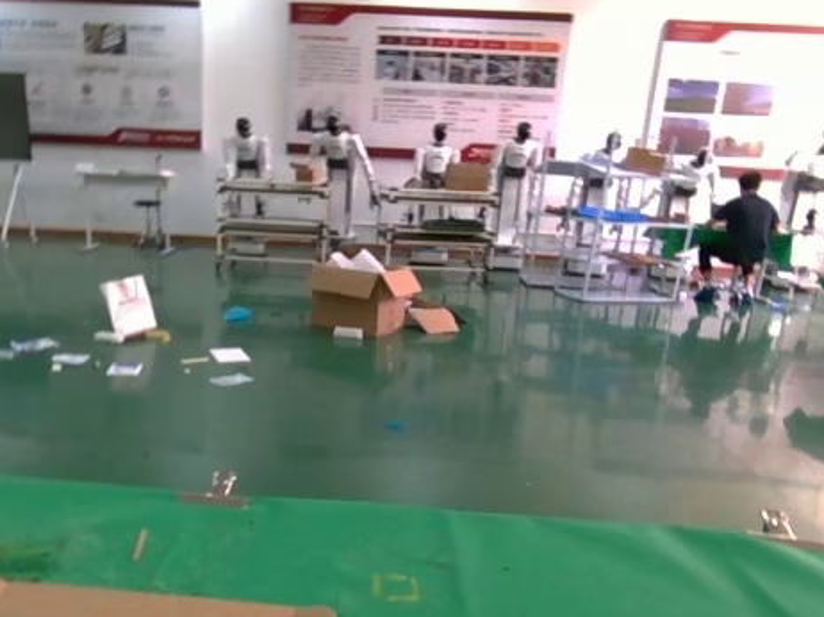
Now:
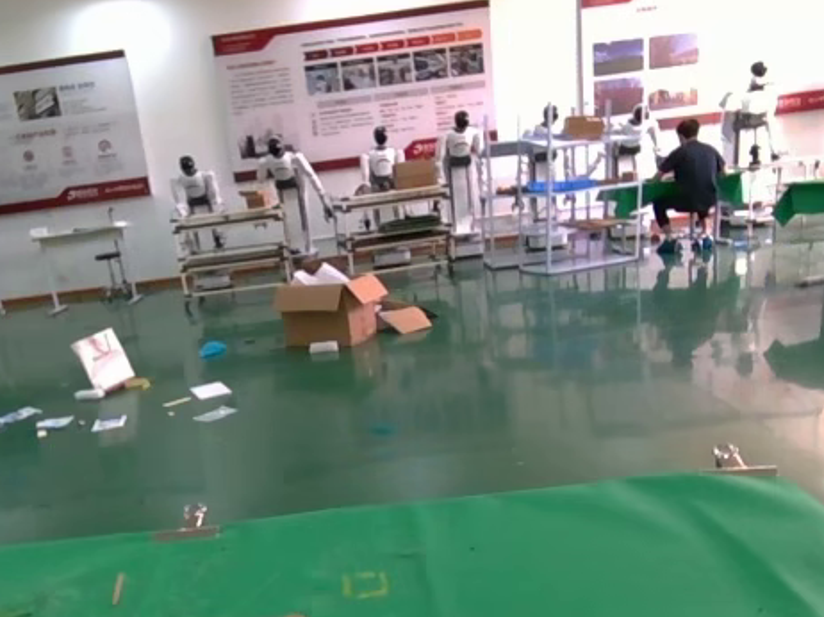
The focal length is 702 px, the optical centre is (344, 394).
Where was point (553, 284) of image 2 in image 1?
[584, 311]
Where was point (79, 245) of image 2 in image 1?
[121, 187]
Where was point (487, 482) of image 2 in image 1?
[490, 497]
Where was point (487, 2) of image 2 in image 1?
[571, 18]
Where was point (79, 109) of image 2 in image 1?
[145, 52]
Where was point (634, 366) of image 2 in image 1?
[649, 407]
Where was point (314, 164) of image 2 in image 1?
[369, 149]
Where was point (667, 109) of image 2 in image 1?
[731, 157]
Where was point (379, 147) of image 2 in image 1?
[436, 143]
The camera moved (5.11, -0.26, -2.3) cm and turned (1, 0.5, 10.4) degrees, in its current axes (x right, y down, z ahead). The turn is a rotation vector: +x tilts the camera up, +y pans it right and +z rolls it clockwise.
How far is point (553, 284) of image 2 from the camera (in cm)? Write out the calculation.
In image 1: (584, 311)
Lens distortion: small
With the camera's turn undone = (584, 311) rotated by (-1, -0.5, -10.4) degrees = (559, 282)
Shift in x = 559 − 553 = 6 px, too small to triangulate
Estimated depth ≈ 587.0 cm
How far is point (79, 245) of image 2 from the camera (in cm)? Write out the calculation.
In image 1: (121, 187)
Lens distortion: small
With the camera's turn undone = (121, 187) rotated by (-1, -0.5, -10.4) degrees = (83, 244)
Shift in x = 83 − 79 = 4 px, too small to triangulate
Estimated depth ≈ 690.5 cm
